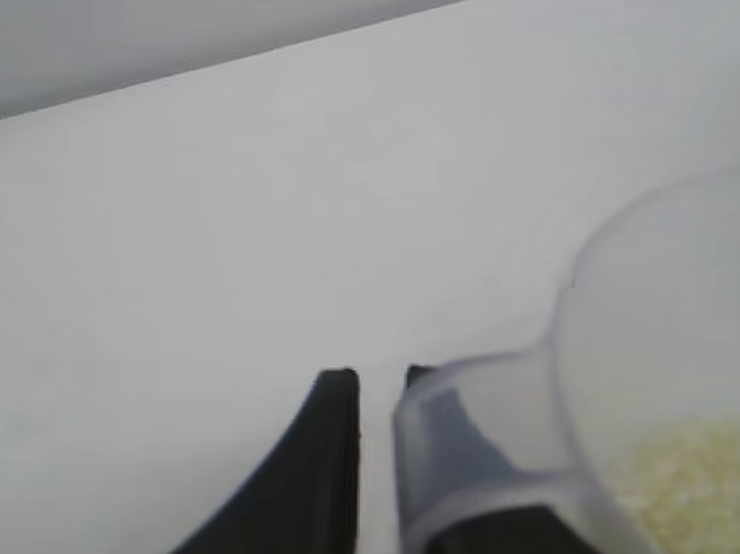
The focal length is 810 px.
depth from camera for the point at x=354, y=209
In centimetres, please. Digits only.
25.3
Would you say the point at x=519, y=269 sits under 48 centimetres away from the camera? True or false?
True.
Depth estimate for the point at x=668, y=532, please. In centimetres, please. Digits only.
17.1
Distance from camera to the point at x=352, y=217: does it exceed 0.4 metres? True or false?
False.
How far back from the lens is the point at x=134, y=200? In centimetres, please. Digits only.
27.1
